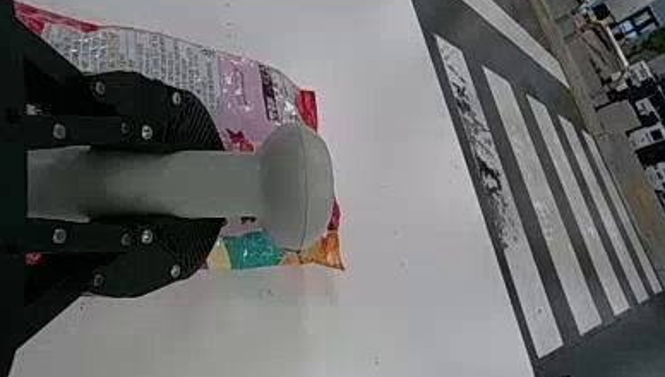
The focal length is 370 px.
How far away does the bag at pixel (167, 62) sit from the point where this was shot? 9.8 inches
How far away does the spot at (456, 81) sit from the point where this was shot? 106.8 inches
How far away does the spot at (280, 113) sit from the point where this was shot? 11.6 inches
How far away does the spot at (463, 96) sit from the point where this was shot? 105.7 inches
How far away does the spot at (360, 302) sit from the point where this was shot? 13.3 inches
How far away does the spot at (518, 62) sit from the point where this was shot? 162.1 inches
